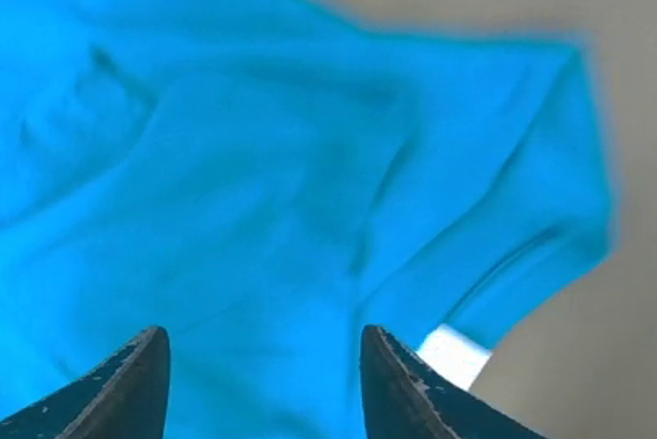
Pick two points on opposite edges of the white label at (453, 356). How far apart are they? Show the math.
Actual size ~ 2.7 cm
Edges: (425, 339), (480, 372)
Apparent size = sqrt((480 - 425)**2 + (372 - 339)**2) = 64 px
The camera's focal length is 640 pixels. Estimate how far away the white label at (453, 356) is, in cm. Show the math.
Depth = focal length * actual size / apparent size = 640 * 2.7 / 64 = 27.0 cm
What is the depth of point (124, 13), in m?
0.245
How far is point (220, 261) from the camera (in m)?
0.256
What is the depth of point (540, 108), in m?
0.245
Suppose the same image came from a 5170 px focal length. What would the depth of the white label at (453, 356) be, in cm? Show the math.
Depth = focal length * actual size / apparent size = 5170 * 2.7 / 64 = 218.1 cm
